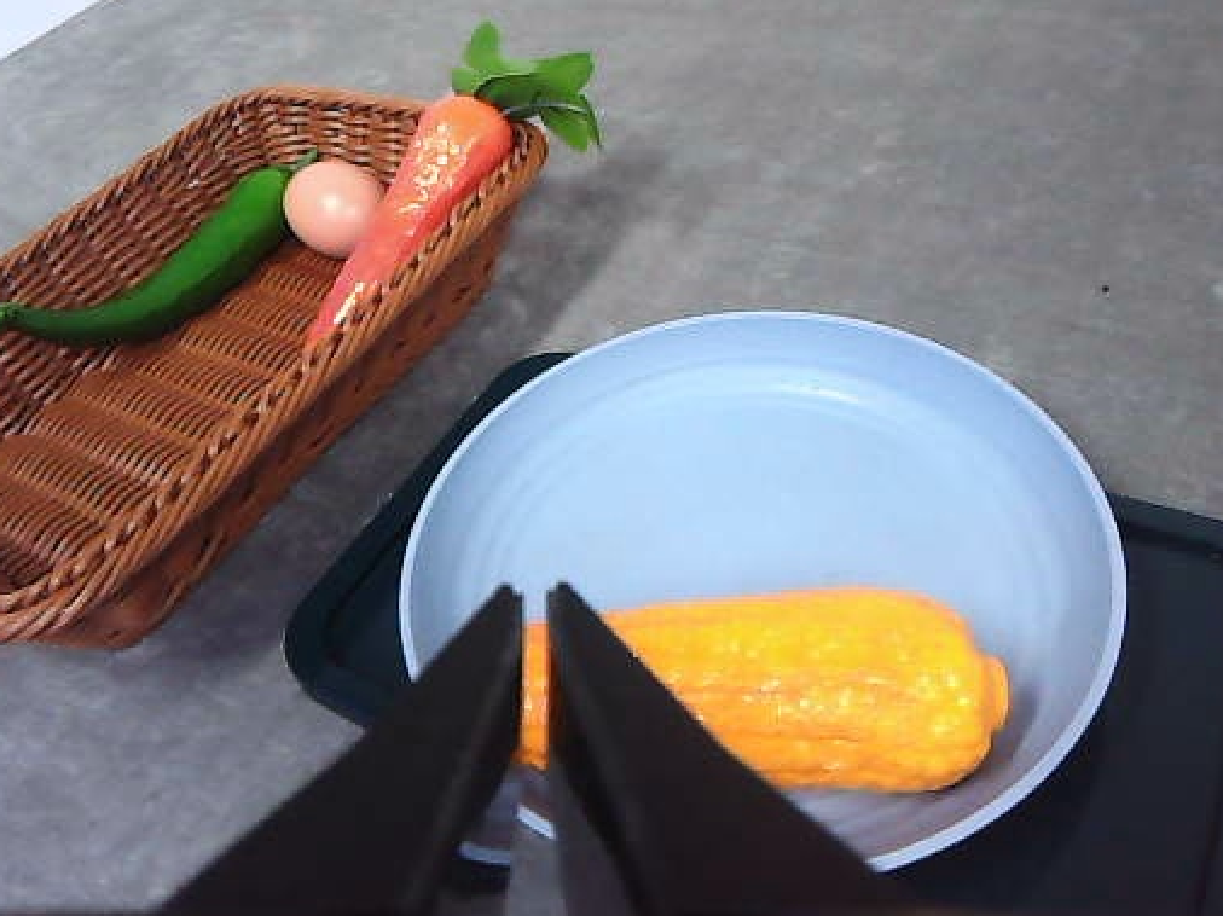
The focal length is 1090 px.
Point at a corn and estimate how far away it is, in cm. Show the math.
Location: (793, 687)
Edges: (806, 590), (806, 786)
Apparent span = 786 − 590 = 196 px
Actual span ≈ 4.5 cm
Depth = focal length × actual span ÷ apparent span = 1090 × 4.5 ÷ 196 = 25.0 cm
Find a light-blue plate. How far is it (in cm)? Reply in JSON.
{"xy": [752, 433], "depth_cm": 36.8}
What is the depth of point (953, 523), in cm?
32.3
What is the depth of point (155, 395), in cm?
45.7
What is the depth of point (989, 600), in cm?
30.2
